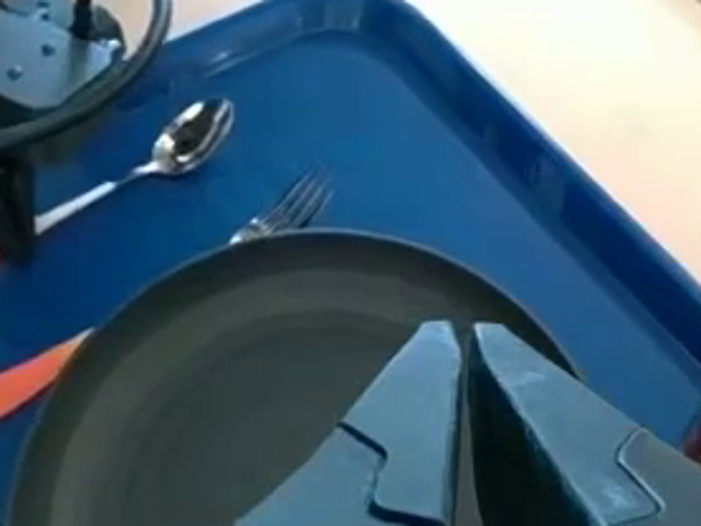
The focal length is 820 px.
[request] Find the depth of the spoon at (183, 145). Give it in millimeters. A rough figure will do. Just the number.
[reply] 480
[request] What's the depth to the surface at (375, 458)? Give it in millimeters. A rough figure will do. Just the number.
[reply] 70
[request] Camera distance of the surface at (130, 29)? Give it in millimeters. A rough figure will do. Just the number.
[reply] 546
[request] Does the camera see the surface at (72, 446) at a greater distance than the surface at (479, 256)? Answer yes or no.
[reply] No
[request] Find the distance between the surface at (132, 403) and the camera. Give it in millimeters. A rough figure will do. Just the number.
[reply] 382
[request] Let me know the depth of the surface at (158, 127). Give it in millimeters. A rough figure will do. Just the number.
[reply] 496
[request] please estimate depth for the surface at (289, 107)
Give it in millimeters. A rough figure will do. Just the number.
[reply] 510
